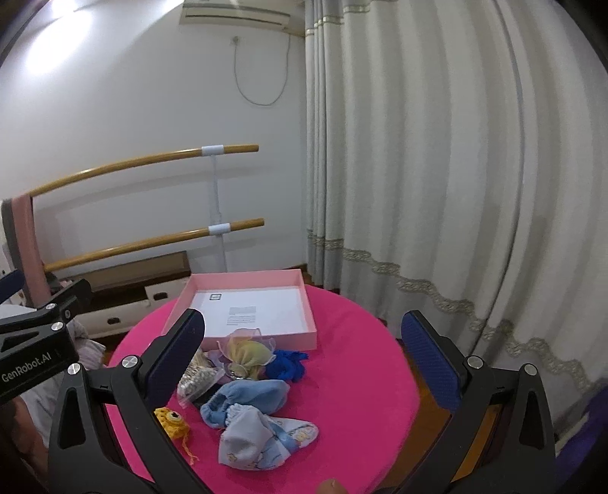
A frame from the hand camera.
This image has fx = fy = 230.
Operator: Would you say the light blue fuzzy sock at (247,396) or the white printed sheet at (262,310) is farther from the camera?
Robot: the white printed sheet
Operator: Estimate how far the pink box at (304,336) lies from the crumpled dark blue cloth at (287,362) in the physical scene.
Robot: 71 millimeters
Operator: Can you tell me whether the white printed sock at (266,440) or the pink box at (304,336) is closer to the camera?
Robot: the white printed sock
Operator: What depth would a depth sensor at the camera report for the crumpled dark blue cloth at (287,362)?
Robot: 322 millimeters
